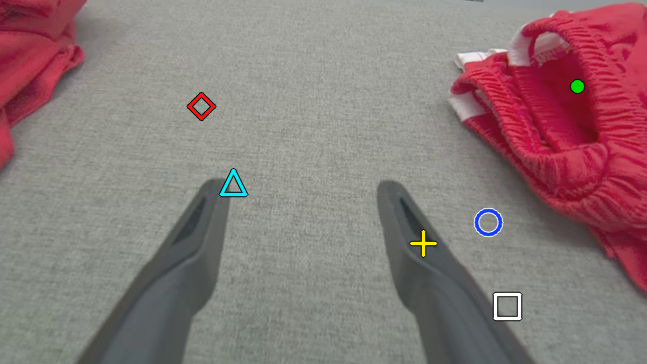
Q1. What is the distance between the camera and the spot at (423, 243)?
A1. 0.083 m.

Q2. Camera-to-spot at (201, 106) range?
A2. 0.206 m.

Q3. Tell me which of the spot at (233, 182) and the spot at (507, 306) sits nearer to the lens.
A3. The spot at (507, 306).

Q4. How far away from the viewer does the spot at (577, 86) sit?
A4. 0.179 m.

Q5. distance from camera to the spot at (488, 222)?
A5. 0.168 m.

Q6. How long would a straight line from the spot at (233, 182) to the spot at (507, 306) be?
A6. 0.118 m.

